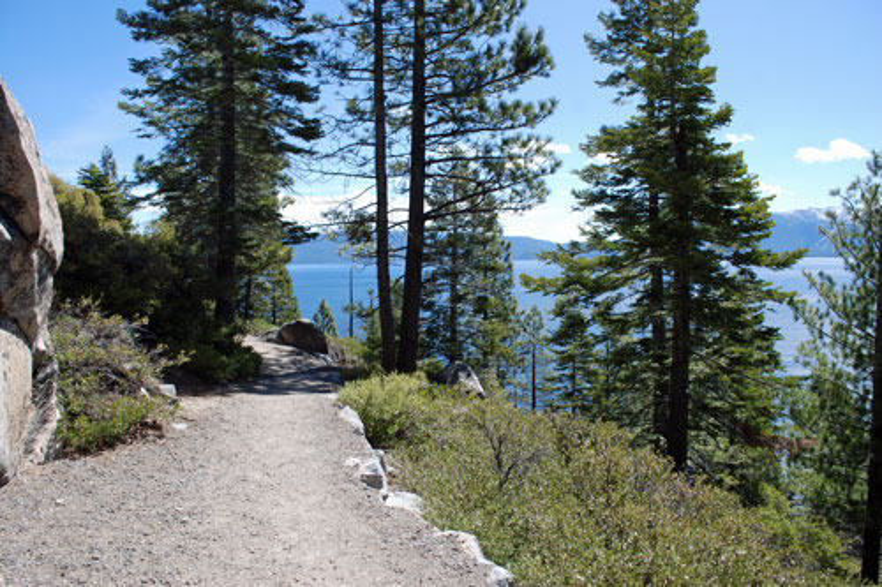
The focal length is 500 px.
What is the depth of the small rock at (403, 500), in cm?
510.2
